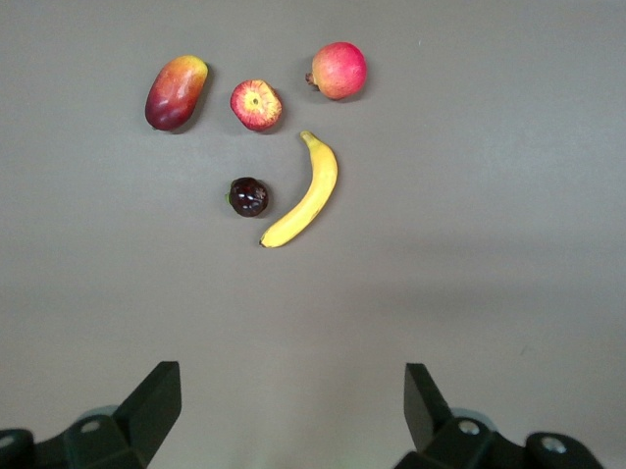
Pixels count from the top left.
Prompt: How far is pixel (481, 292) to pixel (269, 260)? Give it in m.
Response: 0.353 meters or so.

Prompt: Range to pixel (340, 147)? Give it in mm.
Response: Estimated at 604 millimeters.

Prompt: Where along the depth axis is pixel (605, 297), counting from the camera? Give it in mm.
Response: 615 millimeters.

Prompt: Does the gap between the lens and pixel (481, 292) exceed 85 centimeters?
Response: no

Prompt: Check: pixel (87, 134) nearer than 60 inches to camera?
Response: yes

